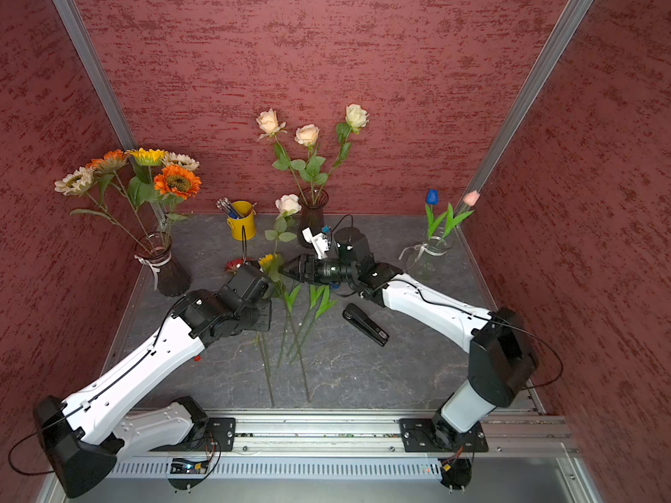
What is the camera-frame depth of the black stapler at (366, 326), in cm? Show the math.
Edges: (345, 308), (387, 343)
Real size ≈ 15.2 cm
Size in pixels = sqrt((387 - 345)^2 + (343 - 308)^2) = 55 px
Focal length ≈ 310 px
Depth = focal length * real size / size in pixels = 310 * 15.2 / 55 = 85.7 cm
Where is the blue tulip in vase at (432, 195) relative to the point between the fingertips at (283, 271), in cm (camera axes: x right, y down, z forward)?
41.9, -20.8, 10.0
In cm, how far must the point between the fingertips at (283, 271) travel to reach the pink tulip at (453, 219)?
53.7
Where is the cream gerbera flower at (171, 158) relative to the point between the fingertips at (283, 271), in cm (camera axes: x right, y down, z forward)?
-29.1, -29.1, 1.6
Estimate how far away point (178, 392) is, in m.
0.815
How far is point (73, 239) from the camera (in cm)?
77.5
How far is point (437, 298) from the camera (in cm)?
53.7
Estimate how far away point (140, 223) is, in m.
0.849
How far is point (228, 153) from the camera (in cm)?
105.0
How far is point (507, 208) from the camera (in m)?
0.996
